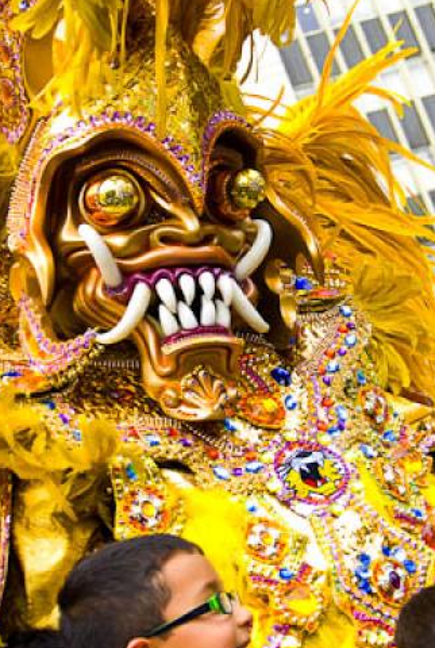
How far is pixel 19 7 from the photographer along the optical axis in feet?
9.99

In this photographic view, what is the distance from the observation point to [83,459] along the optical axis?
9.10 ft

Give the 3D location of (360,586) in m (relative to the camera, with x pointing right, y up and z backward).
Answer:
(0.31, -0.57, -2.75)

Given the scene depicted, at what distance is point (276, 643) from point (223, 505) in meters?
0.34

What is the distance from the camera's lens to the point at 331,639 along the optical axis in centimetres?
271

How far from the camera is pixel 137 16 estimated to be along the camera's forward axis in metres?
3.05

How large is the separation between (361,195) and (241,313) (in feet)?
3.06

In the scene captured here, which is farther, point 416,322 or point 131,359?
point 416,322

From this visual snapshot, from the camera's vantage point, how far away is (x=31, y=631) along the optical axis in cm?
266

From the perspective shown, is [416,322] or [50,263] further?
[416,322]

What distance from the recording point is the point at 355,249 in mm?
3733

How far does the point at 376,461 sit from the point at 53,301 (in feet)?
2.81

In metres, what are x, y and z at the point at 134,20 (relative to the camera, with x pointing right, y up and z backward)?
(-0.20, 0.72, -3.04)

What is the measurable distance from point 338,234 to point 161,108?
3.20 feet

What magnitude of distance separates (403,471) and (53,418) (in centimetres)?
84

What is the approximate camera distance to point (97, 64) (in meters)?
2.93

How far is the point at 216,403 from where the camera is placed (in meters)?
2.93

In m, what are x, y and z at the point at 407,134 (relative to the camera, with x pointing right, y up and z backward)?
(2.94, 2.93, -19.69)

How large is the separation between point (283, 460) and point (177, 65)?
37.9 inches

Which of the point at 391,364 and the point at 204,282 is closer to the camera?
the point at 204,282

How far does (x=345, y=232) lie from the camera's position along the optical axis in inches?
148
